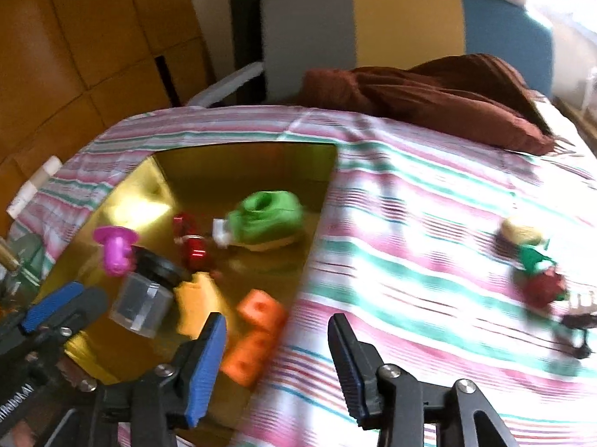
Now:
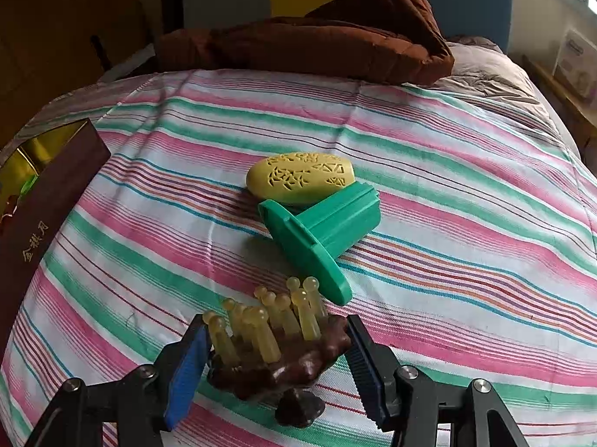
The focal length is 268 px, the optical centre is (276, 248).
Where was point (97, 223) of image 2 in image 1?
[391, 257]
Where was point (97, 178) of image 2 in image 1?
[352, 211]
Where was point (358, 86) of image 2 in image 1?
[501, 154]
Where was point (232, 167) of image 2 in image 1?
[477, 218]
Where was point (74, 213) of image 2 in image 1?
[353, 246]
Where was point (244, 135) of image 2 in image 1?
[465, 192]
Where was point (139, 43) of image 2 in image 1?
[202, 72]
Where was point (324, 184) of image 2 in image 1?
[537, 234]
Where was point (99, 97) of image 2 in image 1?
[234, 120]
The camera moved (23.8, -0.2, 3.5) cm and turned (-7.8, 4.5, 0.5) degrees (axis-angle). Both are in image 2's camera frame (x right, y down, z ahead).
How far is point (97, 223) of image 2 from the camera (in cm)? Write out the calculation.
In image 1: (391, 257)
Lens distortion: too large to triangulate
Depth ≈ 19.2 cm
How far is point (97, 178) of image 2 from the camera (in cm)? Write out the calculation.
In image 1: (352, 211)
Lens distortion: too large to triangulate
Depth ≈ 22.1 cm
